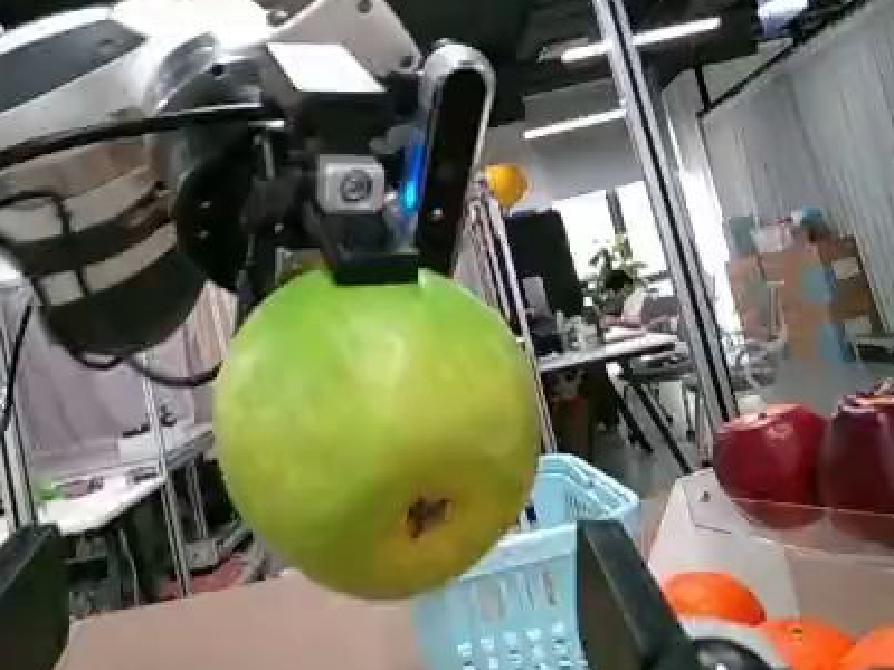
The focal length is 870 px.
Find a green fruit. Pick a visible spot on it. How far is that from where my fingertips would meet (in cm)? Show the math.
Where the fingertips would meet: at (328, 523), depth ≈ 15.6 cm
Green fruit: at (376, 412), depth ≈ 18.8 cm
Ahead = object depth − fingertip depth = 18.8 − 15.6 = 3.2 cm
Right of the fingertips ≈ 0.9 cm
Down from the fingertips ≈ -1.3 cm
Distance = √(ahead² + right² + down²) = √(3.2² + 0.9² + (-1.3)²) = 3.6 cm
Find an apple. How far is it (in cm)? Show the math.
Position in the image: (767, 450)
Opposite edges: (763, 522), (772, 404)
Span in the image = √((772 − 763)² + (522 − 404)²) = 118 px
Actual span ≈ 7.6 cm
Distance = focal length × actual span / span in the image = 870 × 7.6 / 118 = 56.0 cm
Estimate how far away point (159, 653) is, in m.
1.19
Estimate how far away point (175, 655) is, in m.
1.17
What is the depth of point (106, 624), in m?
1.39
